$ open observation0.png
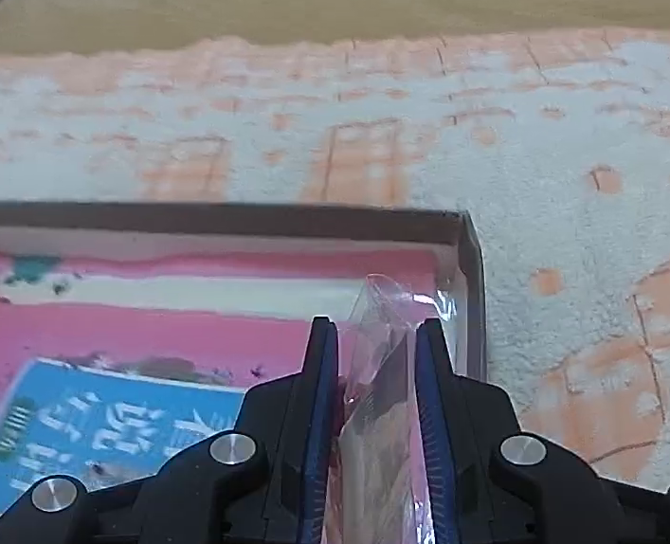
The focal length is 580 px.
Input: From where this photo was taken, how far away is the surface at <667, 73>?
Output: 38.3 centimetres
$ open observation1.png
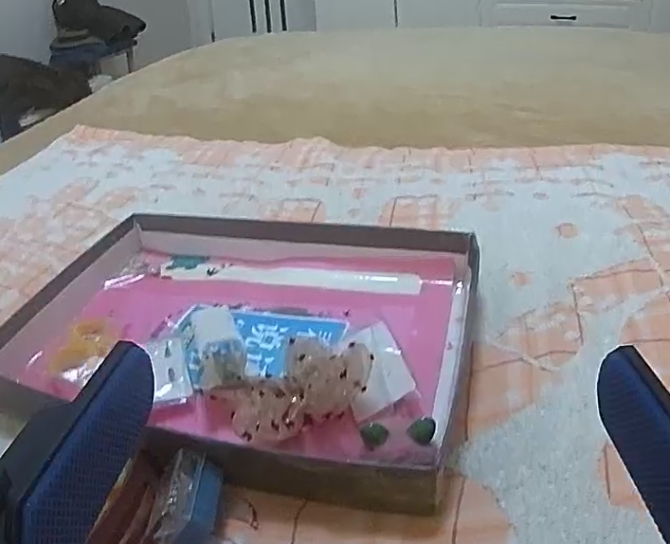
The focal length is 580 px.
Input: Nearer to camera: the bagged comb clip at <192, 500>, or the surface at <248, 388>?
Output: the bagged comb clip at <192, 500>
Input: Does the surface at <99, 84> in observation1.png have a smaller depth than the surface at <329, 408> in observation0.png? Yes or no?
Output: no
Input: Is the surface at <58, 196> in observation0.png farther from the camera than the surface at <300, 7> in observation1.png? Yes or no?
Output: no
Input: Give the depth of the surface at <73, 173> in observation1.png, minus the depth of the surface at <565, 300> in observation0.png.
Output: 47.5 centimetres
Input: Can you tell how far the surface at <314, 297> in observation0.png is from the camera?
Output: 26.8 centimetres
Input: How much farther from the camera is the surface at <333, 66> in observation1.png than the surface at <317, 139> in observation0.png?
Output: 85.0 centimetres
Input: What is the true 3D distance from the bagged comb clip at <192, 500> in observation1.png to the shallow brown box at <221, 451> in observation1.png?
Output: 3.2 centimetres
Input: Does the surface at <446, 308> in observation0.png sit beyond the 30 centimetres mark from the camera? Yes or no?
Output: no
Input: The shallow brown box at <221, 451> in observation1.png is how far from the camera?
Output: 27.4 centimetres
